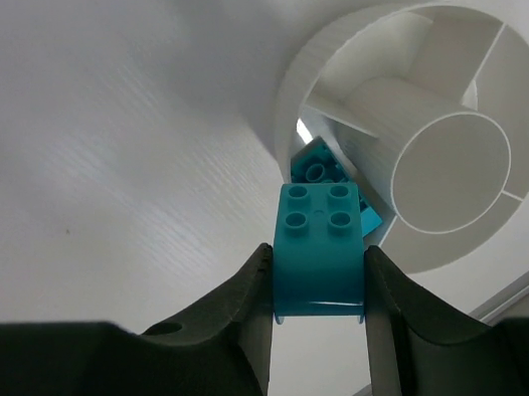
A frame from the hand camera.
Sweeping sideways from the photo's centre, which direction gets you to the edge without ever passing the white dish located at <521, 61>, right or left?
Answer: Left
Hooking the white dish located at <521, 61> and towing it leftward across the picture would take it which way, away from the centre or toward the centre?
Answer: Toward the centre
